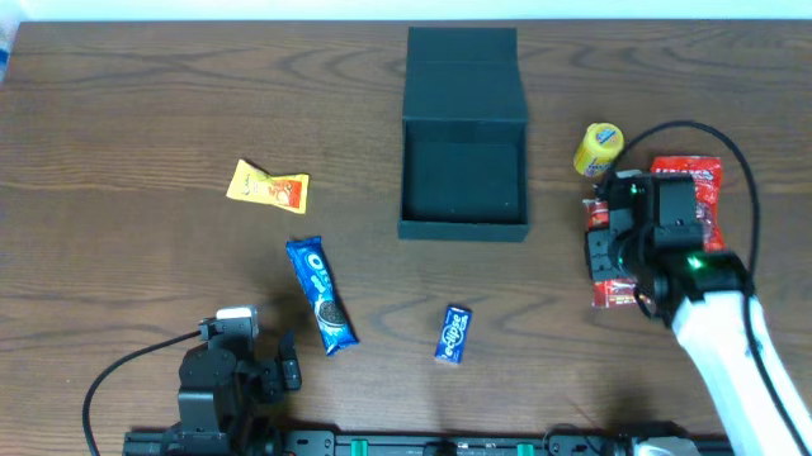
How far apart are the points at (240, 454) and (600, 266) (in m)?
0.47
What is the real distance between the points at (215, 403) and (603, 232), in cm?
48.0
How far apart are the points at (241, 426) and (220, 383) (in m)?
0.08
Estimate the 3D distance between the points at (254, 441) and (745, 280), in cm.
55.6
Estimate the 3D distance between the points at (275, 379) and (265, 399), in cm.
3.6
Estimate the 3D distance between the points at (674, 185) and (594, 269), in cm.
16.9
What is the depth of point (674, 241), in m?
0.58
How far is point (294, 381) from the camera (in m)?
0.74
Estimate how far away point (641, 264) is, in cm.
58.5
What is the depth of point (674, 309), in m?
0.53
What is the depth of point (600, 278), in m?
0.71
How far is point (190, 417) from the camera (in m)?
0.57
